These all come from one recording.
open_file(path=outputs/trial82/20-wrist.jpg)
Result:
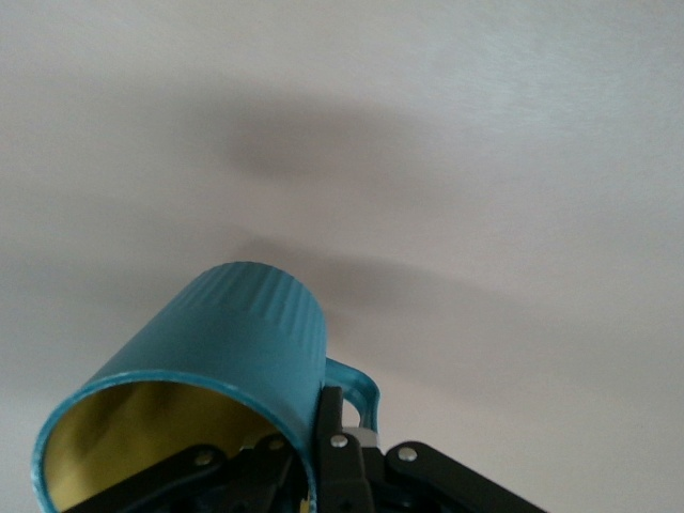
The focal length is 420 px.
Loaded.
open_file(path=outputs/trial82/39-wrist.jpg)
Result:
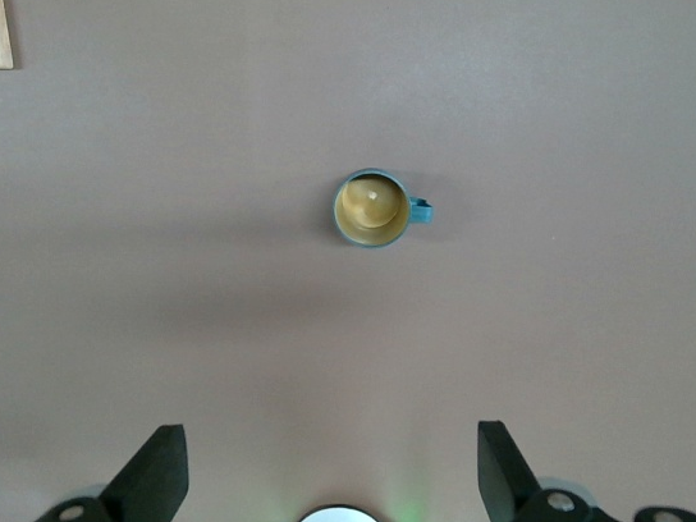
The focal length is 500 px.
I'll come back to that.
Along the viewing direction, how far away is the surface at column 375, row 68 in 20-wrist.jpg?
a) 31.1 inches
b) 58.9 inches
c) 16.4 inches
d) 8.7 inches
d)

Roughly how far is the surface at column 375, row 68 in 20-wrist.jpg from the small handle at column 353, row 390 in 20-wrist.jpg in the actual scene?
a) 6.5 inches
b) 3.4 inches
a)

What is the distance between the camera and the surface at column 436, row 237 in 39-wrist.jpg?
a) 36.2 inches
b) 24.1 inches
b)

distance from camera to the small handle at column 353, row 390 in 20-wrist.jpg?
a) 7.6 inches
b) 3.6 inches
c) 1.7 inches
a)

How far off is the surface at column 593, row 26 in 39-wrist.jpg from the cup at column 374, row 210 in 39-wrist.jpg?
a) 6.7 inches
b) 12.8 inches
b)

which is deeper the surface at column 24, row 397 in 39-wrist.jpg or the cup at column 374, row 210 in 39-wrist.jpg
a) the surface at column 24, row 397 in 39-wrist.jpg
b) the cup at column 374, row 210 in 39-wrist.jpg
a)

